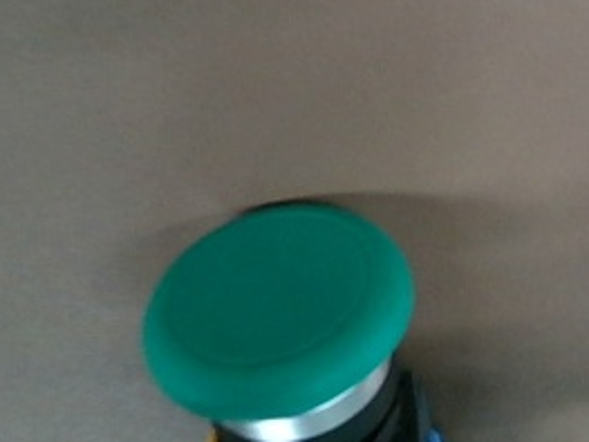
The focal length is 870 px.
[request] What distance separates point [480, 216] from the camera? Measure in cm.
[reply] Depth: 13.6 centimeters.
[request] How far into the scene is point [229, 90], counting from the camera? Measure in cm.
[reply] Depth: 12.6 centimeters.
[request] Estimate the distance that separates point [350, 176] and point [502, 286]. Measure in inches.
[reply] About 1.3 inches.
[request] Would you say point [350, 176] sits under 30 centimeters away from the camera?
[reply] yes
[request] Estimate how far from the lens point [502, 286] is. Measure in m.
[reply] 0.144 meters from the camera.
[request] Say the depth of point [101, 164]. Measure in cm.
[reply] That's 13.5 centimeters.
